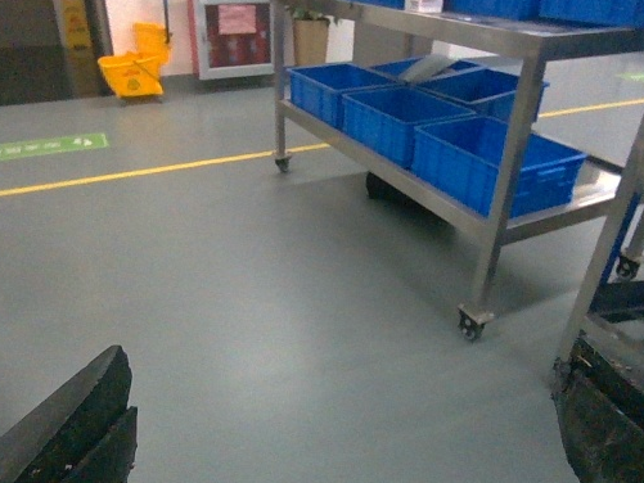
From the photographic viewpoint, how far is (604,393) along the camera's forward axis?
8.8cm

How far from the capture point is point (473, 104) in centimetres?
200.1

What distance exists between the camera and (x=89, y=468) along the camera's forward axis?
0.268 ft

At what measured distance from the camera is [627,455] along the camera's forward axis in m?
0.082

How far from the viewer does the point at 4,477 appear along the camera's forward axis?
2.59 inches

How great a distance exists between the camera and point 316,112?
2309mm

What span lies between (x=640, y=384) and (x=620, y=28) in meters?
1.513

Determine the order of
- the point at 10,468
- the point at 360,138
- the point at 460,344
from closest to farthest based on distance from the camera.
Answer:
the point at 10,468, the point at 460,344, the point at 360,138

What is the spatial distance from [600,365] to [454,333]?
1.625 meters

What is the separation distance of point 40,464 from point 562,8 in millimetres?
1717

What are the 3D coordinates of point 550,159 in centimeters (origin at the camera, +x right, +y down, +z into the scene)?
(70.8, -25.4, 164.0)

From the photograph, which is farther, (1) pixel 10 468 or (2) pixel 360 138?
(2) pixel 360 138

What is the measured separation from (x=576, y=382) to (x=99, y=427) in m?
0.085

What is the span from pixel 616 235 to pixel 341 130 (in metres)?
1.223

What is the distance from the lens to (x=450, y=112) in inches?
79.55

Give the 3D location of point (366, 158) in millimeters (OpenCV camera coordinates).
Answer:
(166, -311, 1959)

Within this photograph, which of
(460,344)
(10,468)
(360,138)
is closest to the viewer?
(10,468)

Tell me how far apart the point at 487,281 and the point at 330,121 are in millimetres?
1028

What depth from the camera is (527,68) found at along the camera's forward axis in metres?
1.212

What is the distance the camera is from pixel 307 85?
7.605 feet

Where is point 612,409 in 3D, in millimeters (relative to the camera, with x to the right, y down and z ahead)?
(47, 27, 85)

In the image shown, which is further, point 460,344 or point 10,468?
point 460,344
